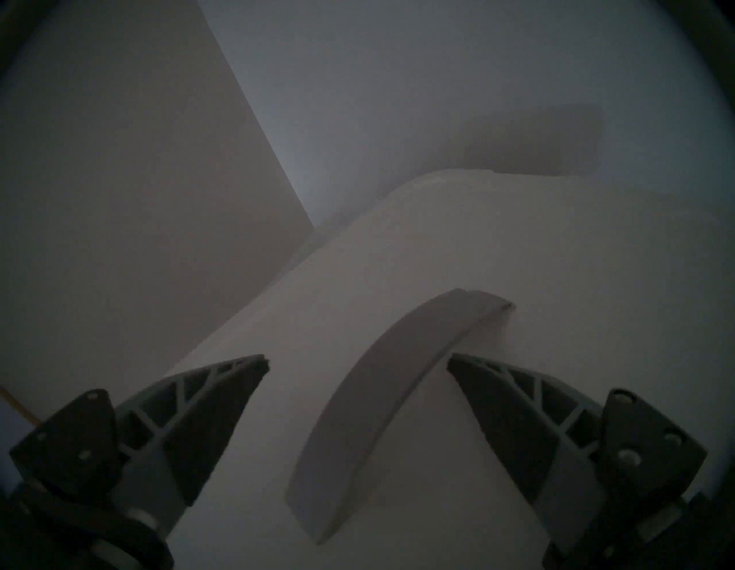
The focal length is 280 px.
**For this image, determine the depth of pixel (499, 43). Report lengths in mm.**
Pixel (499, 43) sits about 247 millimeters away.

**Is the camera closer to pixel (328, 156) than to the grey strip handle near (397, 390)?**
no

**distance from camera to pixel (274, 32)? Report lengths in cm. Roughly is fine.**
Looks like 32 centimeters.

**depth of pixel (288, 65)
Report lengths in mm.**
Roughly 355 millimeters.

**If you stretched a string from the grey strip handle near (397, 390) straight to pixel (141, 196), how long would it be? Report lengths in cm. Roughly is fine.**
They're about 39 centimeters apart.

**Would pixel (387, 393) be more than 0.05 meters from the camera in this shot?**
yes

